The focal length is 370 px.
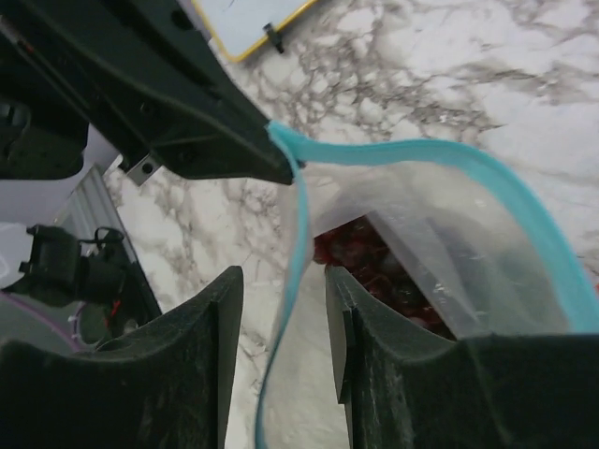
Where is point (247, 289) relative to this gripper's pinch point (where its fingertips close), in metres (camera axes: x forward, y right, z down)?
(0.278, -0.055, 0.055)

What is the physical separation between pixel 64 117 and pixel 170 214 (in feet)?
1.009

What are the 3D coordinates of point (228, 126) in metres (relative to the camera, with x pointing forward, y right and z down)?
(0.151, -0.030, -0.041)

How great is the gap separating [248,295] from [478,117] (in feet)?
0.995

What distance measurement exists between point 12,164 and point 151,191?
335 mm

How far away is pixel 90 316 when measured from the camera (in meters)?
0.565

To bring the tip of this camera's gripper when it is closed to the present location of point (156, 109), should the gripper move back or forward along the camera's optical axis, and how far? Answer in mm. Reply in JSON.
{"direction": "forward", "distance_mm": 27}

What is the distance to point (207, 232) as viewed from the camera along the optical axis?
49.2 centimetres

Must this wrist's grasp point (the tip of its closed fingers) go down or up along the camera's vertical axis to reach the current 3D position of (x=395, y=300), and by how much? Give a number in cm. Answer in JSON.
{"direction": "down", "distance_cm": 4.3}

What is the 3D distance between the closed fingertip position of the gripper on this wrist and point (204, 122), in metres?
0.070

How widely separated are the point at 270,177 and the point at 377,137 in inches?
10.59

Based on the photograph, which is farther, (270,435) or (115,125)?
(270,435)

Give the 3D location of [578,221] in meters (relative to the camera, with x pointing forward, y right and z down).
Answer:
(0.282, 0.215, -0.004)

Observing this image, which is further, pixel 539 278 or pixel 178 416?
pixel 539 278

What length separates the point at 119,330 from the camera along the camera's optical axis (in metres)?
0.509

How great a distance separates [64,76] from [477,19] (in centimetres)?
39.8

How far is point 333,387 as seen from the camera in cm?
33.9

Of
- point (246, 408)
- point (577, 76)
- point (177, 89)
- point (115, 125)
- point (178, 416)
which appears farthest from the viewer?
point (246, 408)

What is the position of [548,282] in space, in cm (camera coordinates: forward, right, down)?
(27.5, 18.7, 4.2)

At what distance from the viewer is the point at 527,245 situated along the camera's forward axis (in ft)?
0.953

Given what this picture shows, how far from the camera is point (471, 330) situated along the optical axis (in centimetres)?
28.2

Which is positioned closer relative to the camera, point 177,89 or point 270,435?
point 177,89

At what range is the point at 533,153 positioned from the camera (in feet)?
1.031

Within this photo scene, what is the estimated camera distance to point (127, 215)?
603 mm

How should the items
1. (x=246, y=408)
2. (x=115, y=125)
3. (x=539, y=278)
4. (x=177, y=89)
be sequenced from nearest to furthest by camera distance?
(x=177, y=89)
(x=115, y=125)
(x=539, y=278)
(x=246, y=408)

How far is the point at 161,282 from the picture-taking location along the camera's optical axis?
0.507m

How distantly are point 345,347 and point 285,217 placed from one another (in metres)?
0.342
